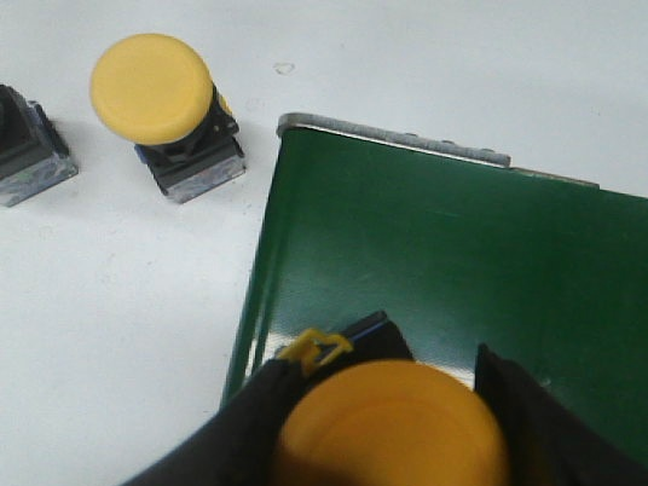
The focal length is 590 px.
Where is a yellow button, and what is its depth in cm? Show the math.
Pixel: (151, 84)
Opposite edges: (110, 48), (192, 130)
Size in pixels = √((192 - 110)² + (130 - 48)²) = 116 px
Real size ≈ 3.8 cm
Distance = focal length · real size / size in pixels = 590 · 3.8 / 116 = 19.3 cm
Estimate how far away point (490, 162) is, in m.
0.205
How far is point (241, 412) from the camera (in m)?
0.098
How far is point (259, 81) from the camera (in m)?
0.277
